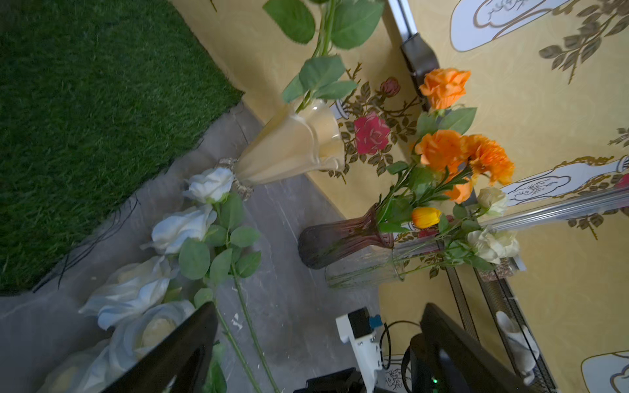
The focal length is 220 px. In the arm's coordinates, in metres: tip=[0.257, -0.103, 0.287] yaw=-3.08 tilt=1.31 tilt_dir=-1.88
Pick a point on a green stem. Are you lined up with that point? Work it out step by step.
Green stem: at (247, 318)
Where the gripper would land if lowered vertically: (116, 344)
Error right in the picture ≈ 0.183 m
Error up in the picture ≈ 0.049 m
Picture right, in the arm's axes = (cos(yaw), sin(yaw)) = (cos(-3.08), sin(-3.08)) = (-0.998, -0.062)
Picture up, in the arm's axes = (-sin(yaw), cos(yaw)) = (0.062, -0.998)
Move = error right · picture right + error up · picture up = 0.183 · (-0.998, -0.062) + 0.049 · (0.062, -0.998) = (-0.180, -0.060) m
Goal = tip + move = (0.257, -0.103) + (-0.180, -0.060) = (0.077, -0.163) m
Distance to move = √((-0.180)² + (-0.060)²) = 0.190 m
Lined up (within 0.02 m)? 0.190 ≥ 0.02, so no
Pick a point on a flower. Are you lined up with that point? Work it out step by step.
Flower: at (442, 87)
Where the gripper would land if lowered vertically: (116, 344)
Error right in the picture ≈ 0.166 m
Error up in the picture ≈ 0.296 m
Picture right, in the arm's axes = (cos(yaw), sin(yaw)) = (cos(-3.08), sin(-3.08)) = (-0.998, -0.062)
Picture up, in the arm's axes = (-sin(yaw), cos(yaw)) = (0.062, -0.998)
Move = error right · picture right + error up · picture up = 0.166 · (-0.998, -0.062) + 0.296 · (0.062, -0.998) = (-0.147, -0.306) m
Goal = tip + move = (0.257, -0.103) + (-0.147, -0.306) = (0.110, -0.409) m
Distance to move = √((-0.147)² + (-0.306)²) = 0.339 m
Lined up (within 0.02 m)? 0.339 ≥ 0.02, so no
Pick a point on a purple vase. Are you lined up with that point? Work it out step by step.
Purple vase: at (328, 242)
Where the gripper would land if lowered vertically: (116, 344)
Error right in the picture ≈ 0.319 m
Error up in the picture ≈ 0.209 m
Picture right, in the arm's axes = (cos(yaw), sin(yaw)) = (cos(-3.08), sin(-3.08)) = (-0.998, -0.062)
Picture up, in the arm's axes = (-sin(yaw), cos(yaw)) = (0.062, -0.998)
Move = error right · picture right + error up · picture up = 0.319 · (-0.998, -0.062) + 0.209 · (0.062, -0.998) = (-0.305, -0.228) m
Goal = tip + move = (0.257, -0.103) + (-0.305, -0.228) = (-0.048, -0.331) m
Distance to move = √((-0.305)² + (-0.228)²) = 0.381 m
Lined up (within 0.02 m)? 0.381 ≥ 0.02, so no
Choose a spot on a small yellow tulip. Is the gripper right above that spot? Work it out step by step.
Small yellow tulip: at (427, 216)
Where the gripper would land if lowered vertically: (116, 344)
Error right in the picture ≈ 0.276 m
Error up in the picture ≈ 0.173 m
Picture right, in the arm's axes = (cos(yaw), sin(yaw)) = (cos(-3.08), sin(-3.08)) = (-0.998, -0.062)
Picture up, in the arm's axes = (-sin(yaw), cos(yaw)) = (0.062, -0.998)
Move = error right · picture right + error up · picture up = 0.276 · (-0.998, -0.062) + 0.173 · (0.062, -0.998) = (-0.265, -0.190) m
Goal = tip + move = (0.257, -0.103) + (-0.265, -0.190) = (-0.008, -0.293) m
Distance to move = √((-0.265)² + (-0.190)²) = 0.326 m
Lined up (within 0.02 m)? 0.326 ≥ 0.02, so no
